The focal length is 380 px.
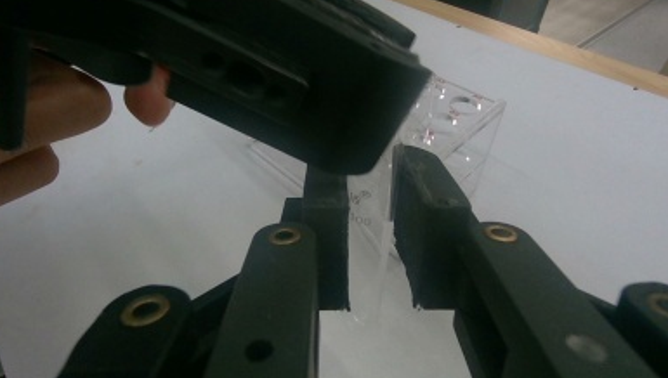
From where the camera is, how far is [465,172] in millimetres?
223

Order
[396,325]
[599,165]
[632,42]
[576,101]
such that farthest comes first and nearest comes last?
[632,42] > [576,101] > [599,165] > [396,325]

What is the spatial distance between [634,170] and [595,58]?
0.781 feet

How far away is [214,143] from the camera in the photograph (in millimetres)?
296

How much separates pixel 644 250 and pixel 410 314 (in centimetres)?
15.3

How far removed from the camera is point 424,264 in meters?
0.08

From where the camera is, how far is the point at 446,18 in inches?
20.42

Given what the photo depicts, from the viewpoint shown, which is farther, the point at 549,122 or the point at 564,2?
the point at 564,2

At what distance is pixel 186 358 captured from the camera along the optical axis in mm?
55

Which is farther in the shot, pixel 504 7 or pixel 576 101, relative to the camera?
pixel 504 7

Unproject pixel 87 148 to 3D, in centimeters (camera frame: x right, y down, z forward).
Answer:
(-18.9, -3.1, 29.2)

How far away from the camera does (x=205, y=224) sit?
0.24 metres

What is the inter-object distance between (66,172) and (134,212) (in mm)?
74

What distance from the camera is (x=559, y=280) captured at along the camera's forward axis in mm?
60

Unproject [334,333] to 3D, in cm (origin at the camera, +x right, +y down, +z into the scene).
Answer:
(0.0, 7.3, 19.0)

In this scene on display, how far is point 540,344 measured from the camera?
4.7 centimetres

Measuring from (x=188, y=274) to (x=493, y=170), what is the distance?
0.708 ft

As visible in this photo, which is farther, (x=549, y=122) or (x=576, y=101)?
(x=576, y=101)

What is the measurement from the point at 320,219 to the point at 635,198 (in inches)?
10.74

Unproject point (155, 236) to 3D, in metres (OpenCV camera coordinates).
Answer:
(-0.109, 0.029, 0.234)

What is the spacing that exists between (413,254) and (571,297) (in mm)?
33

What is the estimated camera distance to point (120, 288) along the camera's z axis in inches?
8.24

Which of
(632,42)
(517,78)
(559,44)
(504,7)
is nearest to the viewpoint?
(517,78)
